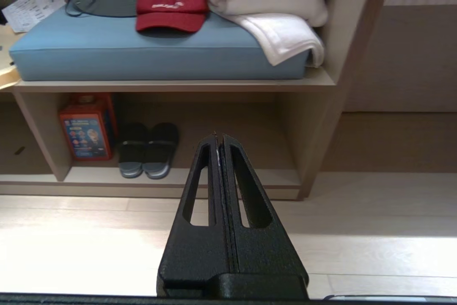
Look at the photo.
Q: The slipper at (158, 153) would linger in the frame longest under a pan in which direction, right or left?
A: Left
Q: Tapping the slipper at (158, 153) on its right edge sends it which way, toward the centre or away from the centre of the image?
A: Away from the centre
Q: If you slide a card upward over the picture from the bottom, which of the slipper at (158, 153) or the red cap at (177, 14) disappears later?
A: The red cap
Q: To put the blue cushion at (85, 48) dead centre, is aiming the camera a bit more to the right the correct fix?
A: No
